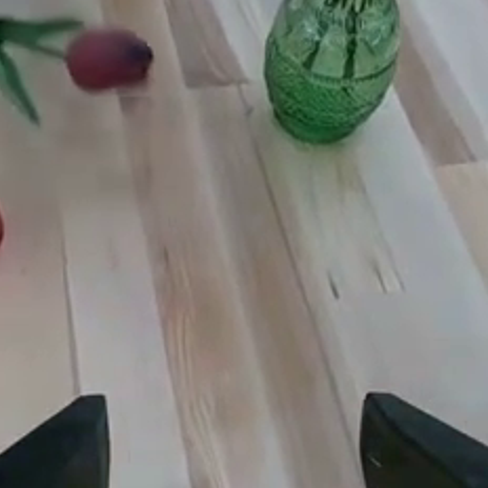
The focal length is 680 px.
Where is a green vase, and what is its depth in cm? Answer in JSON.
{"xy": [329, 66], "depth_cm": 35.4}
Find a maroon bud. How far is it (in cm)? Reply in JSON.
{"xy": [110, 55], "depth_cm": 42.3}
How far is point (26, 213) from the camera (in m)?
0.380
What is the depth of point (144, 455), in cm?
31.3
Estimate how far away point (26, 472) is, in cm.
7.5
